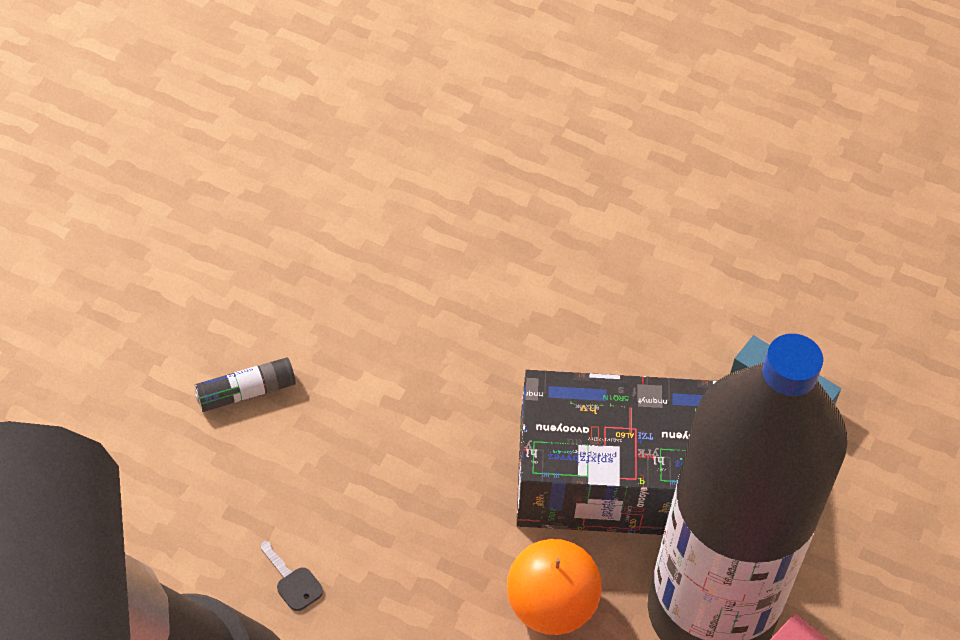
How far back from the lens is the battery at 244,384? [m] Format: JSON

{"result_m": 1.28}

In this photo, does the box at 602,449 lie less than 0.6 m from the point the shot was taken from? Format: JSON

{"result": false}

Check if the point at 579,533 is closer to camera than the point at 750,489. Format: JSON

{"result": false}

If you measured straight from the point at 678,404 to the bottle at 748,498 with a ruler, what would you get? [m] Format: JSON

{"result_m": 0.23}

